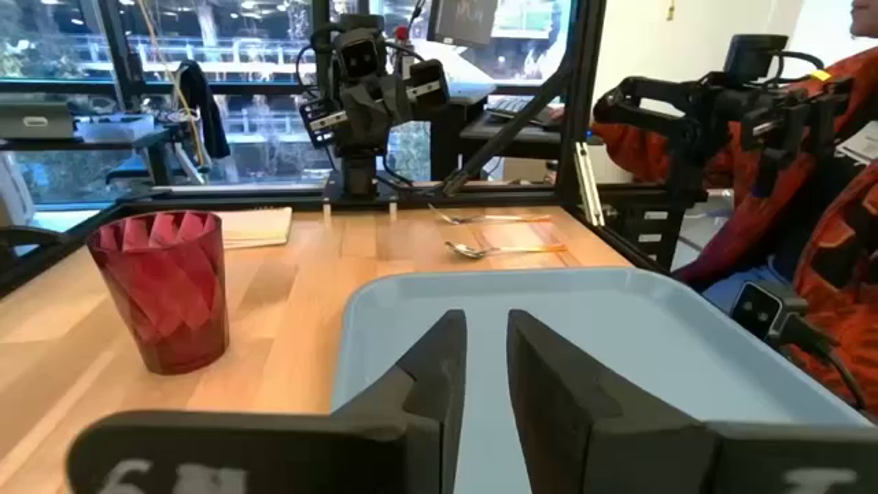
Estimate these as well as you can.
For alignment with the cup at (157,251), what lateral step should the arm take? -> left 21.7 centimetres
The cup at (157,251) — how far ahead of the fingertips along the approach axis? -> ~20.1 centimetres
